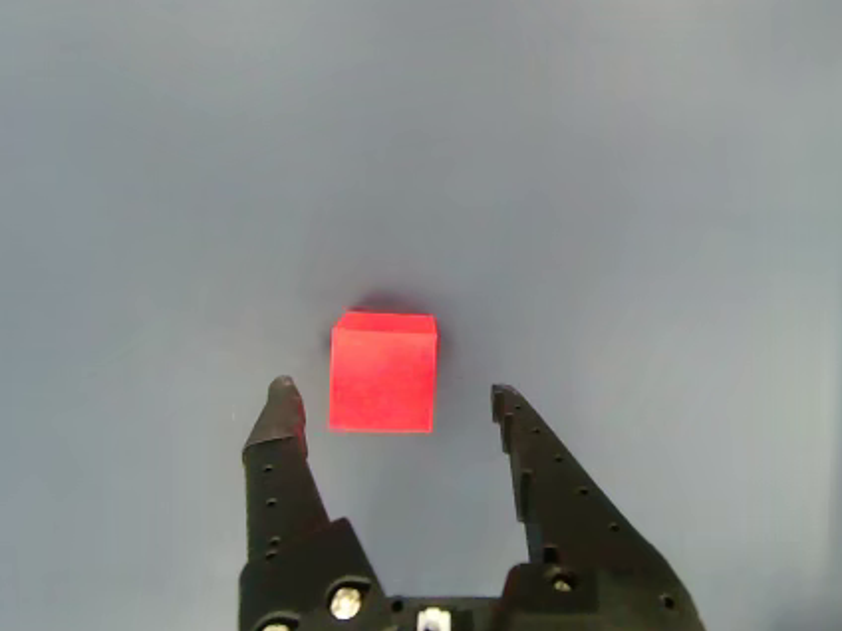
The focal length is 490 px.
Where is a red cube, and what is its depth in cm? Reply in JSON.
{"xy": [384, 374], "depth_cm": 14.7}
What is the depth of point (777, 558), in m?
0.192
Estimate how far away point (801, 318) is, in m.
0.186
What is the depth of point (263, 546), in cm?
8.6
